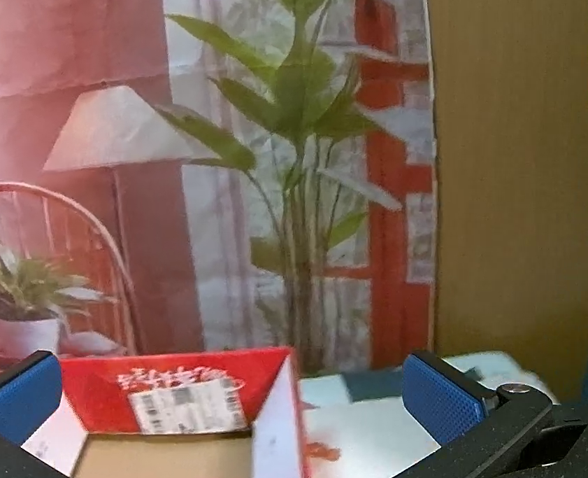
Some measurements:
Prompt: If I drew a straight line from the spot at pixel (61, 71) to the spot at pixel (375, 144), how long would it be?
A) 1.13m
B) 0.75m
C) 0.33m
D) 0.50m
Response: D)

Prompt: What's the camera depth reading for the spot at pixel (425, 16)?
A) 0.72m
B) 1.55m
Response: A)

Prompt: How far from the camera would you say the spot at pixel (61, 71) is?
A) 0.15m
B) 0.26m
C) 0.43m
D) 0.72m
Response: D)

Prompt: Estimate the true distance between the spot at pixel (425, 16) and the spot at pixel (179, 220).
A) 0.85m
B) 0.50m
C) 1.45m
D) 2.48m
Response: B)

Prompt: Let me know how far beyond the spot at pixel (416, 366) the spot at pixel (214, 227) sits along the viewing direction.
A) 0.69m
B) 1.42m
Response: A)

